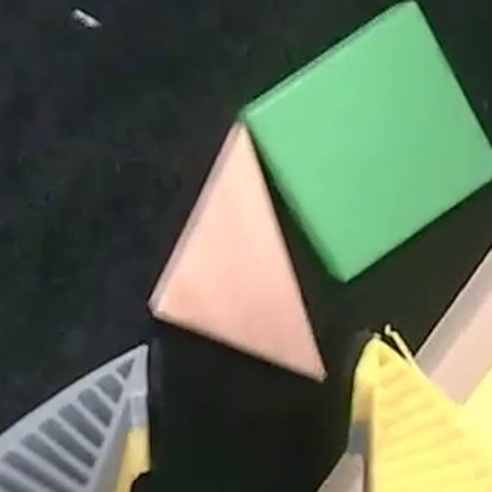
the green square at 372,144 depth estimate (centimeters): 14
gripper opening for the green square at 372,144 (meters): 0.04
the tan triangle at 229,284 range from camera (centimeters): 14
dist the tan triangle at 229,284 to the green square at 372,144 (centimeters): 4
